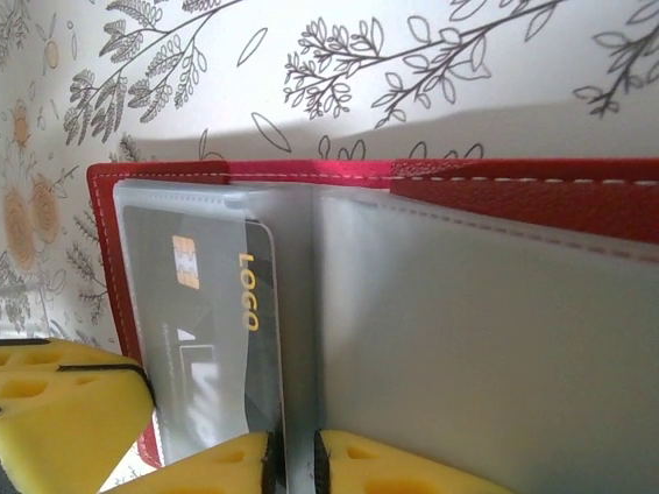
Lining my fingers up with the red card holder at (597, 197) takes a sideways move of 3.7 centimeters to the right.
